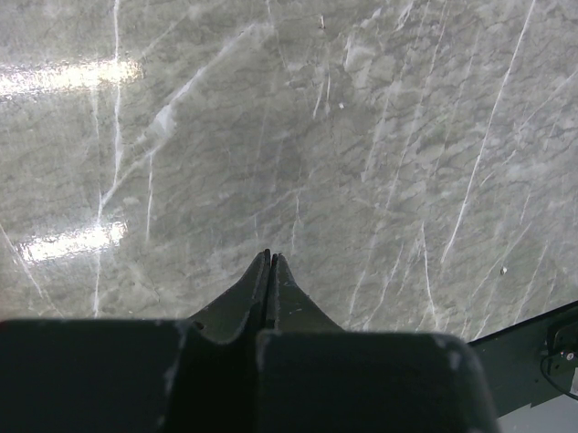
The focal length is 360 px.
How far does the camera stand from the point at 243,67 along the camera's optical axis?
0.750 ft

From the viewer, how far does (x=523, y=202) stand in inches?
13.38

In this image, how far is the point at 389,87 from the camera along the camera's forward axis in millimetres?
264

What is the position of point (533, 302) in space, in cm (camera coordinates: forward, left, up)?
(38.6, -26.7, -9.4)

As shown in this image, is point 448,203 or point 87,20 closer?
point 87,20

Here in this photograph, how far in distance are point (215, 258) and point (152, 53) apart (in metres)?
0.139

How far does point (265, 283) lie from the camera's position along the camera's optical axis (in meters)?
0.108

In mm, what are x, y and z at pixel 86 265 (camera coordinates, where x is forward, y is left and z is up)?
(231, 132, -32)

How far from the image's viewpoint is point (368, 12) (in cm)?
24.4

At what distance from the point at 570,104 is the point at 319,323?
0.373 m

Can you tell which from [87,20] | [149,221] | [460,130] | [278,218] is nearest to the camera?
[87,20]

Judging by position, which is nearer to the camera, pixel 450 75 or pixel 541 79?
pixel 450 75

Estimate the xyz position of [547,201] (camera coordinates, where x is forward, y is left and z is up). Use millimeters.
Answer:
(350, -254, 15)

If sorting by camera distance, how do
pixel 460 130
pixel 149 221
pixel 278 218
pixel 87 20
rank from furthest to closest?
pixel 460 130, pixel 278 218, pixel 149 221, pixel 87 20

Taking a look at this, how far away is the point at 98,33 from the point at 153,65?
0.032m

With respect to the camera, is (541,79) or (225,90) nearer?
(225,90)

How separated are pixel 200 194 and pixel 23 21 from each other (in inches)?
5.19

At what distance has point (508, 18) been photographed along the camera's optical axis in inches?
11.04

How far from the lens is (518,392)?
0.415 metres

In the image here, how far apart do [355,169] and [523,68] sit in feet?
0.564

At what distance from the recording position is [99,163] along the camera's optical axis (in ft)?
0.714

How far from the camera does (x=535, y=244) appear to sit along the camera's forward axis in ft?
1.185

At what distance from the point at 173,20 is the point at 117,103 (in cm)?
5.9
